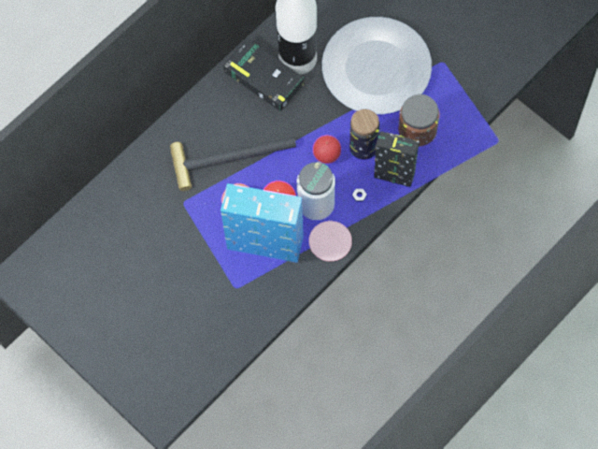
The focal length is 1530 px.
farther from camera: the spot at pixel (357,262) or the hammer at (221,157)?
the spot at pixel (357,262)

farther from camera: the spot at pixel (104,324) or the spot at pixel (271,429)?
the spot at pixel (271,429)

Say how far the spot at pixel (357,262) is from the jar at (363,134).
0.92 metres

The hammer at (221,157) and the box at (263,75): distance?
0.22 metres

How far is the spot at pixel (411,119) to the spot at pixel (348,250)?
0.32 metres

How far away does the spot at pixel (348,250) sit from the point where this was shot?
3.38 metres

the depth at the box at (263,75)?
3.52 metres

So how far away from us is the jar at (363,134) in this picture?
3.34 metres

